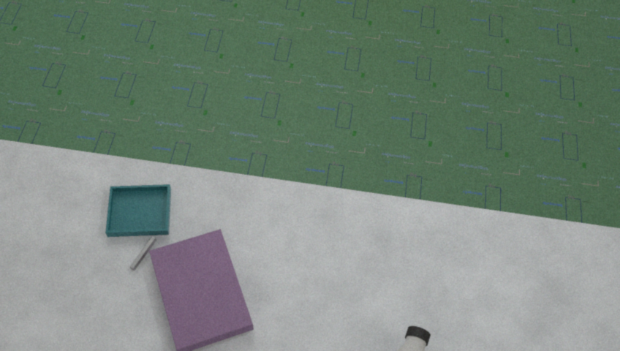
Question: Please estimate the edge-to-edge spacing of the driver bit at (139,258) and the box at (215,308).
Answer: around 0.6 centimeters

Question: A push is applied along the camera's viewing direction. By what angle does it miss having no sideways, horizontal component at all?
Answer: around 32 deg

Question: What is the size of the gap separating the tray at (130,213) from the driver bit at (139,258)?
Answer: around 0.4 centimeters

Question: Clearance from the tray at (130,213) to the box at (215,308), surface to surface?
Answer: around 2.5 centimeters

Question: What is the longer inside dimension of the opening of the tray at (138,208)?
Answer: around 7.9 centimeters

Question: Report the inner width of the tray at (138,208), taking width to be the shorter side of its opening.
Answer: around 6.8 centimeters

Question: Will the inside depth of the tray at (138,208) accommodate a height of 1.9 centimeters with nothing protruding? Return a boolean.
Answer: false

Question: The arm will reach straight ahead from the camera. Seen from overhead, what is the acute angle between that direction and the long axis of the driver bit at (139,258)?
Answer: around 25 deg

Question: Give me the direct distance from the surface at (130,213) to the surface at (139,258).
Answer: around 7.6 centimeters

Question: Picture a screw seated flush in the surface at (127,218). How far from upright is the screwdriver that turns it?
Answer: around 0 deg

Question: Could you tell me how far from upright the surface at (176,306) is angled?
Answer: around 90 deg

